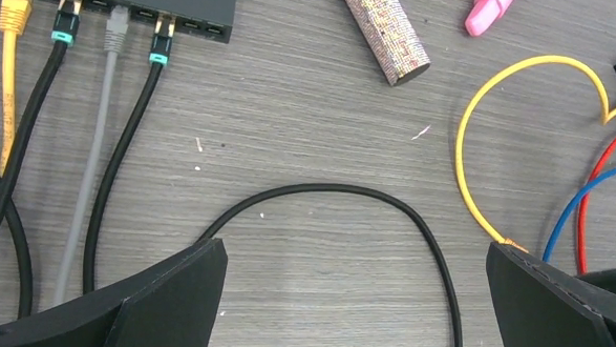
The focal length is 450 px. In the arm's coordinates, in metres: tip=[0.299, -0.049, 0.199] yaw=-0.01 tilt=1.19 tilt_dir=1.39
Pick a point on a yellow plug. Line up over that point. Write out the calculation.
Yellow plug: at (15, 13)
Where the gripper would land: (254, 291)
Offset right in the picture ≈ -0.164 m
Offset up in the picture ≈ 0.165 m
Picture right, in the arm's axes = (cos(yaw), sin(yaw)) = (cos(-0.01), sin(-0.01)) = (1.000, -0.010)
Picture up, in the arm's axes = (-sin(yaw), cos(yaw)) = (0.010, 1.000)
Move = offset right × picture right + offset up × picture up = -0.164 × (1.000, -0.010) + 0.165 × (0.010, 1.000) = (-0.162, 0.167) m
Goal = tip + move = (0.299, -0.049) + (-0.162, 0.167) = (0.137, 0.118) m
Length of the move = √((-0.162)² + 0.167²) = 0.233 m
Lined up already (within 0.02 m)? 0.233 ≥ 0.02, so no
